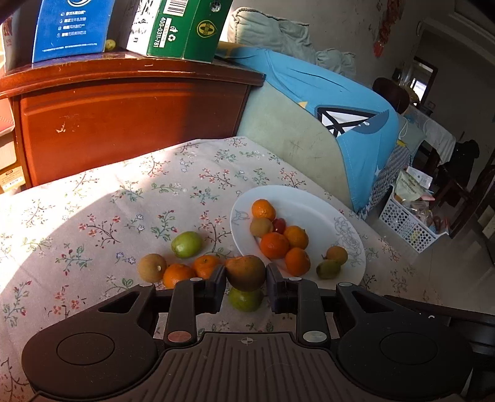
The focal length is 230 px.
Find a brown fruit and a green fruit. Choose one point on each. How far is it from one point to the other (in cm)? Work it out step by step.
Brown fruit: pixel (246, 272), depth ≈ 13.8 cm
Green fruit: pixel (188, 243), depth ≈ 23.4 cm
Offset across the image ≈ 6.1 cm
Depth offset = 23.4 - 13.8 = 9.6 cm
Straight-line distance = √(offset across the image² + depth offset²) = √(6.1² + 9.6²) = 11.4 cm
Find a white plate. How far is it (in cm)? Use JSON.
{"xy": [327, 228], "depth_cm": 34.7}
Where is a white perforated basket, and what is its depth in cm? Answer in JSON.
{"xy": [408, 226], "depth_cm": 104.0}
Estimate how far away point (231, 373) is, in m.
0.047
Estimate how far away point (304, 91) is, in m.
0.393
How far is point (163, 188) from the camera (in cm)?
31.9
